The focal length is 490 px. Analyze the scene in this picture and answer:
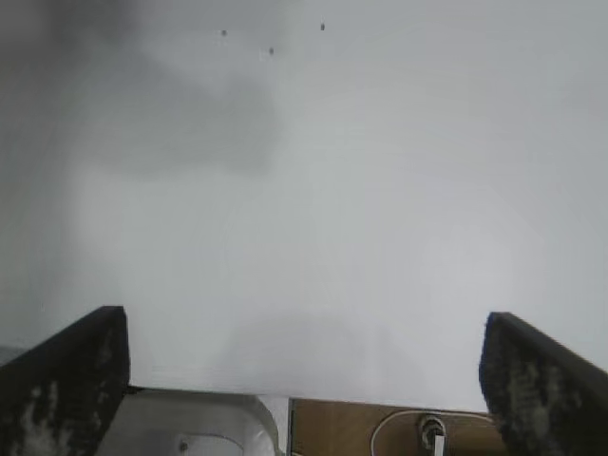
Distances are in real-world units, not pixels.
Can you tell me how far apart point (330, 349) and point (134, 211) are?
6.57 inches

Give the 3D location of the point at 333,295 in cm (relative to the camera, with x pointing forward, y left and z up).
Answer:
(33.9, -1.9, -5.5)

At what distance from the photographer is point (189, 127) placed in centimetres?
33.4

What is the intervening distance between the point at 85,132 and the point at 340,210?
0.601ft

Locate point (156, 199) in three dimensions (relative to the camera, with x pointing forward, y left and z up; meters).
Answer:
(0.339, 0.105, 0.012)

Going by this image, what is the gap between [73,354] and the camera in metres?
0.094

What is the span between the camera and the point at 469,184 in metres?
0.329

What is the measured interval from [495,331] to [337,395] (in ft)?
0.821

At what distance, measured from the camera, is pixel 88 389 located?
3.95 inches

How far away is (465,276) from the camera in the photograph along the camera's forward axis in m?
0.334

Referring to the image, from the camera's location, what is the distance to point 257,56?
0.327 metres

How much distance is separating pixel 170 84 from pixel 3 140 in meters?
0.123

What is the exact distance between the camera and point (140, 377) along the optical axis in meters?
0.349

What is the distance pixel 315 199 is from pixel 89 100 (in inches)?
6.63

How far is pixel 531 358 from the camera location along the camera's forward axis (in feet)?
0.328

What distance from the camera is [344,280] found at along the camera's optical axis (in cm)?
33.8

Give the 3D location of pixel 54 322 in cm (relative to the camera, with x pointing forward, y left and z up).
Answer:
(34.8, 17.9, -7.5)

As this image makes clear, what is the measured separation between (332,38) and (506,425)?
0.272m
